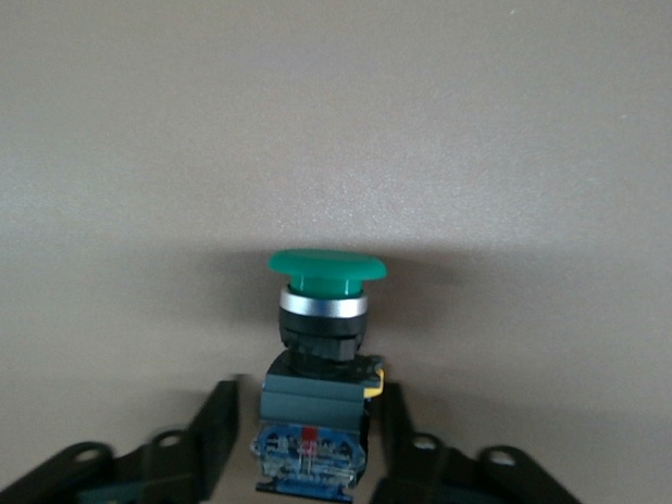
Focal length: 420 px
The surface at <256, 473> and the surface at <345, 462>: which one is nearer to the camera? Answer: the surface at <345, 462>
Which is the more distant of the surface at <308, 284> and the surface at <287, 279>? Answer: the surface at <287, 279>
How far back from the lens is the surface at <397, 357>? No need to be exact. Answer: 16 cm
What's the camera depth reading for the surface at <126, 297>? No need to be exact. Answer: 17 cm
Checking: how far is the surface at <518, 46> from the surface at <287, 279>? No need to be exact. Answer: 12 cm
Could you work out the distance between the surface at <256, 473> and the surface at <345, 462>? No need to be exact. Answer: 5 cm
